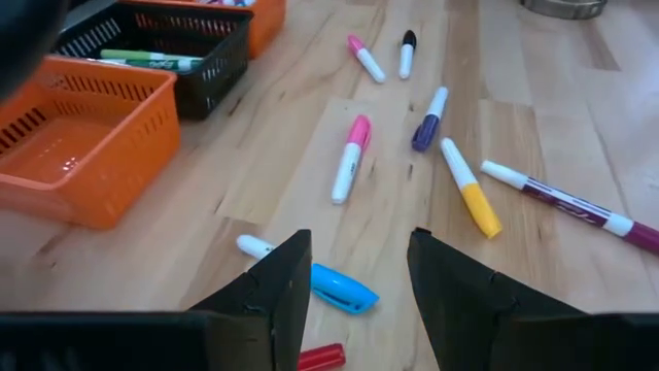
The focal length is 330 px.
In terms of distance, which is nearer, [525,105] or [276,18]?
[525,105]

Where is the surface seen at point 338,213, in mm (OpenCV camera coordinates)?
(4, 16, 217)

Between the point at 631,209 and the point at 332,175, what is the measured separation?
197mm

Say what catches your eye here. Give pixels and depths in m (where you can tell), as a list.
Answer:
- pink-capped marker [350, 158]: 0.236 m
- blue-capped marker [314, 280]

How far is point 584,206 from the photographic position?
0.666 ft

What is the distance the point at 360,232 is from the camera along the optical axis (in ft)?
0.68

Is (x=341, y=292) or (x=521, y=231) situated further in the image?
(x=521, y=231)

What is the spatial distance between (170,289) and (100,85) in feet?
0.57

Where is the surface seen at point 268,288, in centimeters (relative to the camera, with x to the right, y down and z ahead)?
(-1.3, 2.0, 6.7)

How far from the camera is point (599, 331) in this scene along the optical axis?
0.04 m

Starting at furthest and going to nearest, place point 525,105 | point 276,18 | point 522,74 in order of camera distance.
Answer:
point 276,18, point 522,74, point 525,105

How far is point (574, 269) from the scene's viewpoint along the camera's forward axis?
0.19 metres

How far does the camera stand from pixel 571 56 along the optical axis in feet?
1.12

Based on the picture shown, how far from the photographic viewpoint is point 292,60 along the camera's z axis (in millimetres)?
351

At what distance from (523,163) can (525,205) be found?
0.136 ft

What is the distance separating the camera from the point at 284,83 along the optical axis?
0.32 m

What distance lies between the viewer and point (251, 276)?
72 millimetres

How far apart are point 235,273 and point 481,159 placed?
189mm
